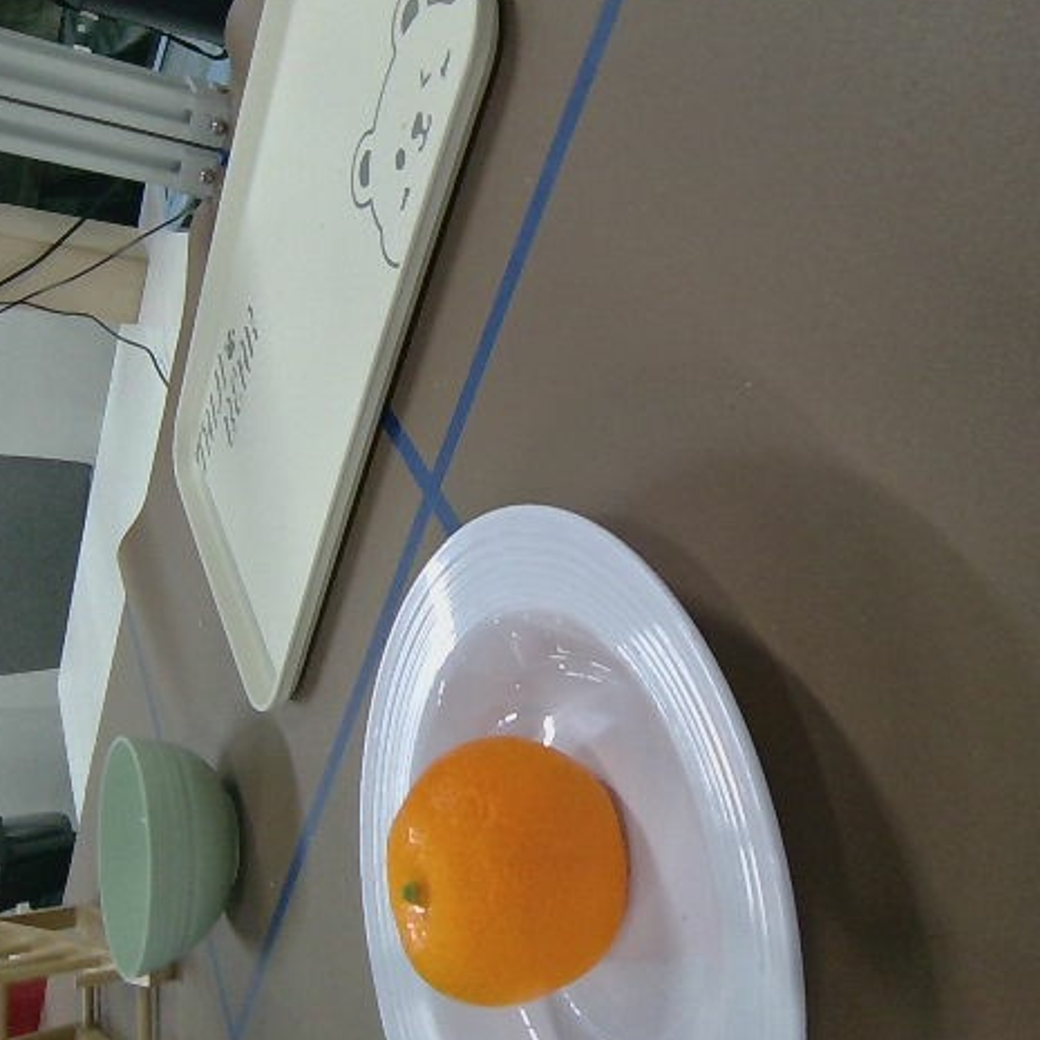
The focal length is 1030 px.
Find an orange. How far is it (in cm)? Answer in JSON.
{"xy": [504, 837], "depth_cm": 27.7}
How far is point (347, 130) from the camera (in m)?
0.500
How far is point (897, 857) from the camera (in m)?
0.235
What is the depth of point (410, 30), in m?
0.448
